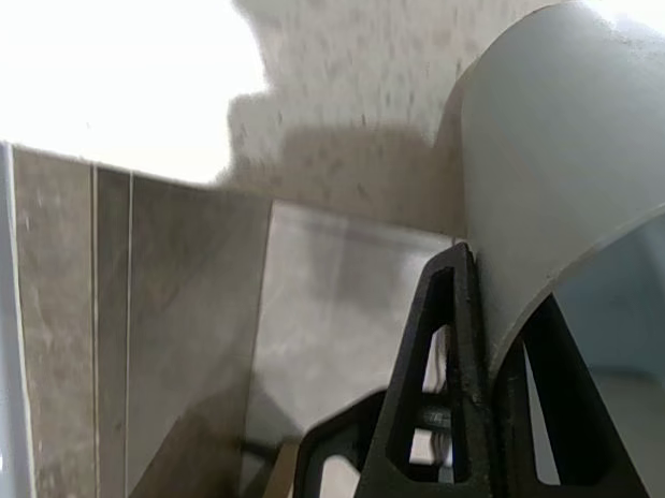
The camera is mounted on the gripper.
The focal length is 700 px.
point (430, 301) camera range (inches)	4.8
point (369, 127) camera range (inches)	9.0
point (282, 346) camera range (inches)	53.0
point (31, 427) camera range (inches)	25.8
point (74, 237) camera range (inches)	22.7
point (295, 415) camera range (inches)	55.6
